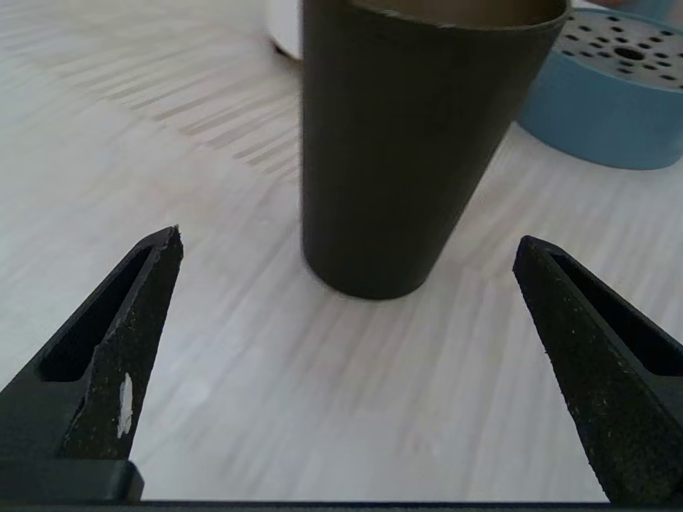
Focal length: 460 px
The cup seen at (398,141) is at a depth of 150mm.
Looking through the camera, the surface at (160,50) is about 392mm away.
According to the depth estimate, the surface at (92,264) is 216mm from the camera.
